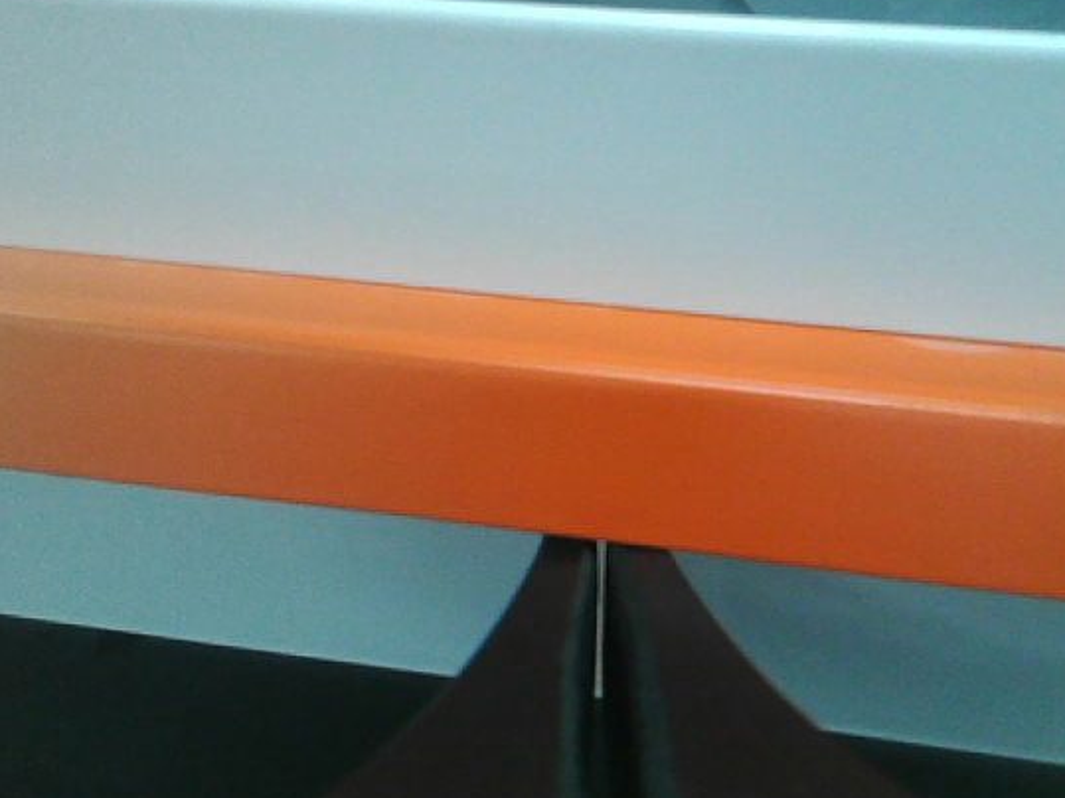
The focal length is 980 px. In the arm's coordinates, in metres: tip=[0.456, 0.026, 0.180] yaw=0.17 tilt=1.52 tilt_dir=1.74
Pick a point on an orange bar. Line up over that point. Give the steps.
Orange bar: pixel (597, 443)
Where the gripper would land: (599, 594)
Error right in the picture ≈ -0.002 m
Error up in the picture ≈ -0.005 m (measured in the arm's xy plane; from this camera angle, the point appears above the landing spot)
Picture right, in the arm's axes = (cos(yaw), sin(yaw)) = (cos(0.17), sin(0.17)) = (0.986, 0.169)
Picture up, in the arm's axes = (-sin(yaw), cos(yaw)) = (-0.169, 0.986)
Move = error right * picture right + error up * picture up = -0.002 * (0.986, 0.169) + (-0.005) * (-0.169, 0.986) = (-0.001, -0.005) m
Target = tip + move = (0.456, 0.026) + (-0.001, -0.005) = (0.455, 0.021) m
Distance to move = sqrt((-0.001)^2 + (-0.005)^2) = 0.005 m
Lined up before the move (within 0.02 m)? 0.005 < 0.02, so yes
